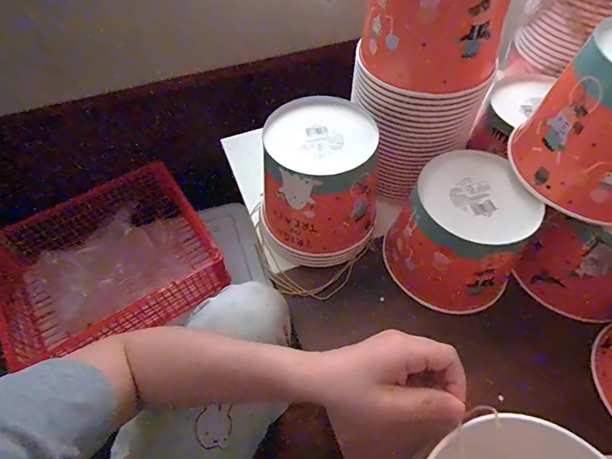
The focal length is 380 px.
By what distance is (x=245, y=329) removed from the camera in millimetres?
396

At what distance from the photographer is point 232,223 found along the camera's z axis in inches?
44.74

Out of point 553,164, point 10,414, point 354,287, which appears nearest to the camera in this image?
point 10,414

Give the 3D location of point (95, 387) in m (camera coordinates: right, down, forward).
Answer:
(-0.168, 0.126, 0.301)

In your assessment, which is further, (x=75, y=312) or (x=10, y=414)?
(x=75, y=312)

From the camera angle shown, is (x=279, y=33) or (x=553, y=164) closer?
(x=553, y=164)

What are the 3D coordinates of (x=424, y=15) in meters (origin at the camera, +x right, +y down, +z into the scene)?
(0.116, -0.210, 0.370)

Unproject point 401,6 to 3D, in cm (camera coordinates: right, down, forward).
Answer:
(9.5, -22.1, 37.3)

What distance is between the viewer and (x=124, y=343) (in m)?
0.358

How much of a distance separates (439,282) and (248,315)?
0.736 ft

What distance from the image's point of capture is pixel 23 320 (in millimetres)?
851

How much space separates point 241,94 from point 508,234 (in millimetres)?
769

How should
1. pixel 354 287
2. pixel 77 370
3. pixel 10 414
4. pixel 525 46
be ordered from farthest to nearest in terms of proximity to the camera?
pixel 525 46 → pixel 354 287 → pixel 77 370 → pixel 10 414

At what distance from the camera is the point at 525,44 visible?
0.573 meters

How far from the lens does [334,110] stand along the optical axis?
18.06 inches

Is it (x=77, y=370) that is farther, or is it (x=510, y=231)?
(x=510, y=231)

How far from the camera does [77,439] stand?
0.263 meters

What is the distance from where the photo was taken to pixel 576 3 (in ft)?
1.568

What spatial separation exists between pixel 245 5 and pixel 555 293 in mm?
769

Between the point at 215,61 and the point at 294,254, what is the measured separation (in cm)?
56.6

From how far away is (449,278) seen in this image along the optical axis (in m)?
0.429

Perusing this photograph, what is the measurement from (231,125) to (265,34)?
0.239 meters

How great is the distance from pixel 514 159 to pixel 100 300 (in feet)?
3.018
